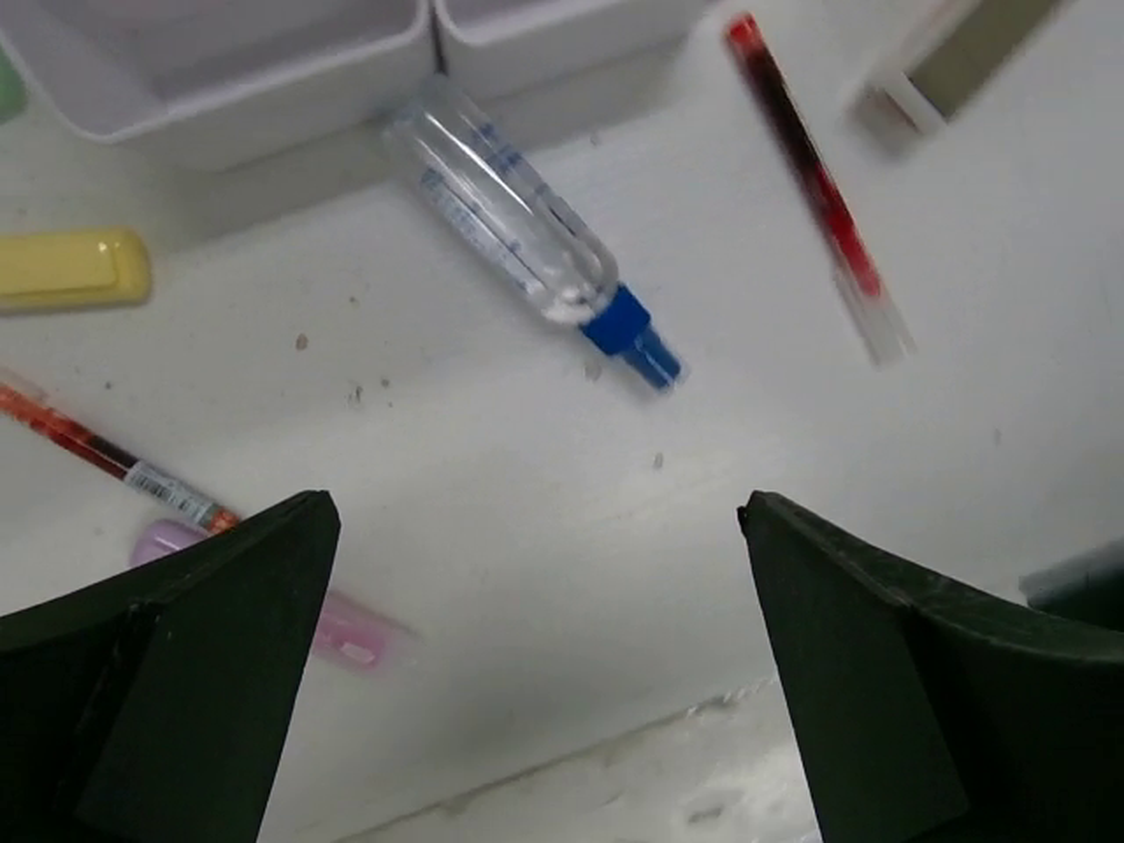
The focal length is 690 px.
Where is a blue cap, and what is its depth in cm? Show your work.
Location: (622, 332)
Edge pixels: (604, 309), (675, 380)
Size in pixels = sqrt((675 - 604)**2 + (380 - 309)**2) = 100 px
Real size ~ 3.7 cm
Distance from the camera = focal length * real size / size in pixels = 690 * 3.7 / 100 = 25.5 cm
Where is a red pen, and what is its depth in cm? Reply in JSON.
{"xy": [880, 324], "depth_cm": 27.4}
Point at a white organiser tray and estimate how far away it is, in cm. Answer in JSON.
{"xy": [201, 83], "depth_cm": 22.5}
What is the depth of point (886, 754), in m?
0.087
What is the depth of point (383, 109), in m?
0.229
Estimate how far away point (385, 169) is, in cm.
24.0
